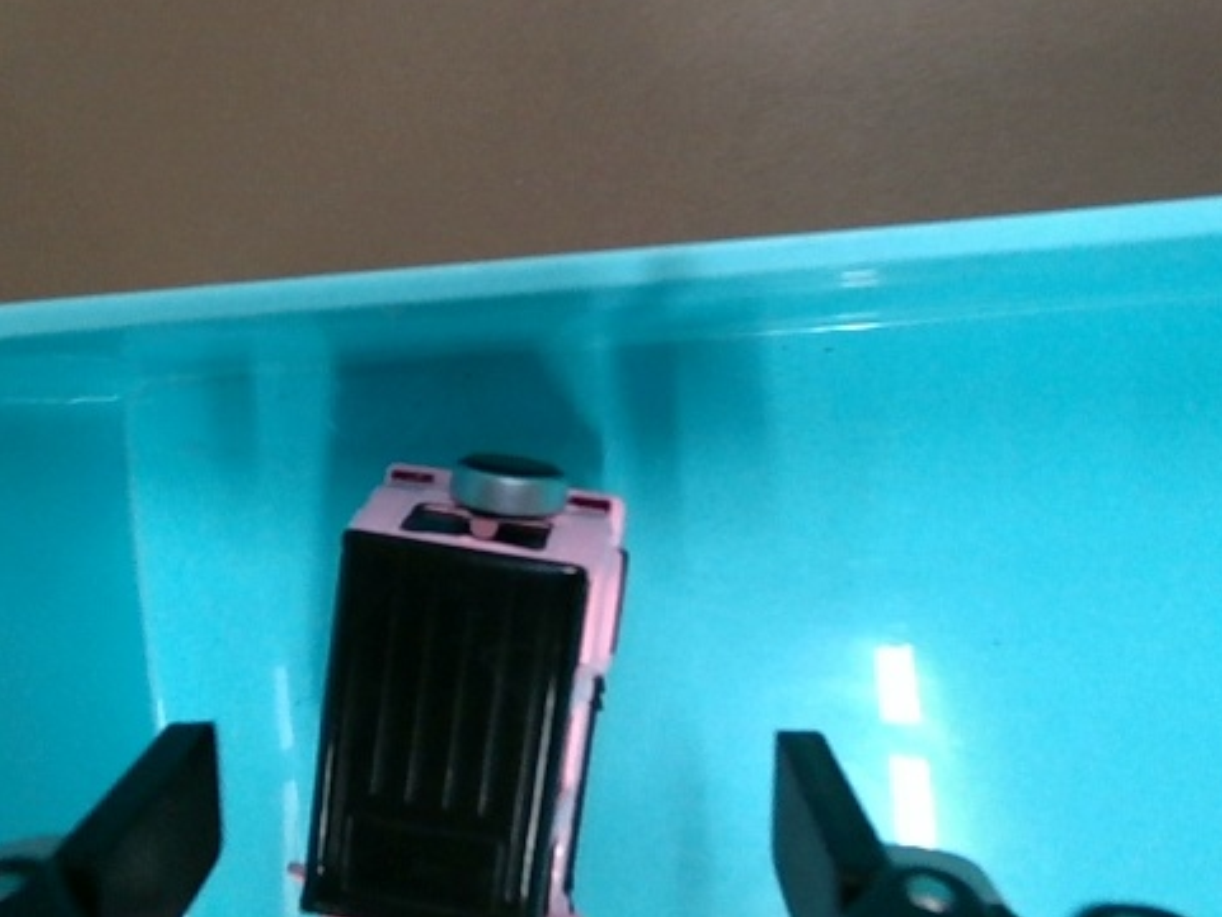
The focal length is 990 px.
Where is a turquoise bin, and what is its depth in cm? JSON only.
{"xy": [1002, 501], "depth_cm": 20.2}
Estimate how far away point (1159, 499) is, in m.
0.199
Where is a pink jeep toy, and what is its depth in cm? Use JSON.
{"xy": [481, 572], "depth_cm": 15.9}
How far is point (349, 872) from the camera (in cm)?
16.1
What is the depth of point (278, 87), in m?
0.211
